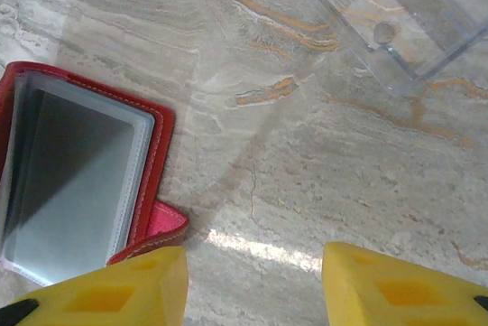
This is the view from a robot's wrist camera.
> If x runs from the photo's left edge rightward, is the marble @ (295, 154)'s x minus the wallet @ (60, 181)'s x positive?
Yes
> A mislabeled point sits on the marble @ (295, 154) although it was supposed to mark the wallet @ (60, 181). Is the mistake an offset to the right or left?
Right
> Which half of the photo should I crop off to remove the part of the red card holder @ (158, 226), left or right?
Left
